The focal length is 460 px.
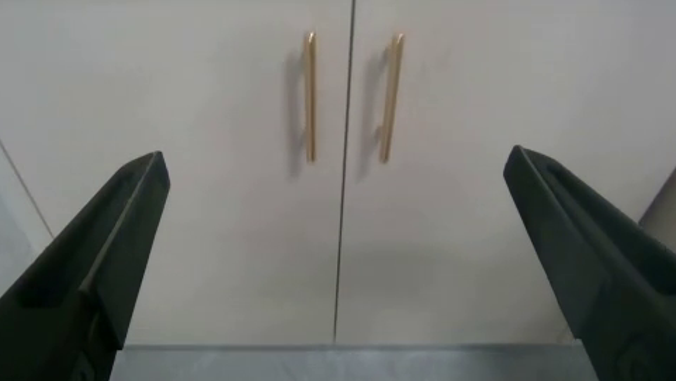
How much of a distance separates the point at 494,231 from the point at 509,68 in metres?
0.25

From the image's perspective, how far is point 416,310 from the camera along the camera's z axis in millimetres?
757

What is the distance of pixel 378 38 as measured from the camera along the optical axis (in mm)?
427

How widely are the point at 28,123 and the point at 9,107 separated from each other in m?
0.02

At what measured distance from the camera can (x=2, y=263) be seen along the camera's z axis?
0.54 m

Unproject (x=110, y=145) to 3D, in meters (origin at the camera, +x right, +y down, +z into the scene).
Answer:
(-0.259, -0.051, 0.489)

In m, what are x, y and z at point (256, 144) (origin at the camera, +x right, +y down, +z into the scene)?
(-0.093, -0.052, 0.503)

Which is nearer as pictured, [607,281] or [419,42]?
[607,281]

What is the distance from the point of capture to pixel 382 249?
644 millimetres

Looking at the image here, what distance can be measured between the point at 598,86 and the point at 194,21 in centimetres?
41.2

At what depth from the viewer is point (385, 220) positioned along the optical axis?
1.974ft

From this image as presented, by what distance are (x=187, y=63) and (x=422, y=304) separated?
1.731 feet

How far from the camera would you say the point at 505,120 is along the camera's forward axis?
19.80 inches

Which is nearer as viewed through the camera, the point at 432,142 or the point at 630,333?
the point at 630,333

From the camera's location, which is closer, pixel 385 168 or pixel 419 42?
pixel 419 42

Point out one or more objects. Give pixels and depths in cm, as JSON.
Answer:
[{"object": "cabinet doors", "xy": [347, 236], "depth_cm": 62.1}]

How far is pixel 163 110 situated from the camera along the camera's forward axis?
46.3 cm

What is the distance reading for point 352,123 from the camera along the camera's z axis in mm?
492
